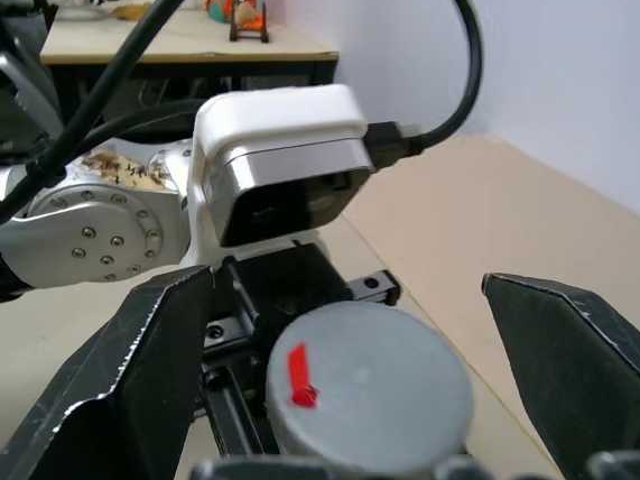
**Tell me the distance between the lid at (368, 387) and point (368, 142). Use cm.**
The lid at (368, 387) and point (368, 142) are 7.3 centimetres apart.

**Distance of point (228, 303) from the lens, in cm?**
The camera sees point (228, 303) at a depth of 15.2 centimetres.

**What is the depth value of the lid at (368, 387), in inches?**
Along the camera's viewing axis, the lid at (368, 387) is 4.1 inches out.

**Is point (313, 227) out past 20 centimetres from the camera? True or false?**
false

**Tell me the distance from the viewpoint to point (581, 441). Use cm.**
The camera sees point (581, 441) at a depth of 7.2 centimetres.

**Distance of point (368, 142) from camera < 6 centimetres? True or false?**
false

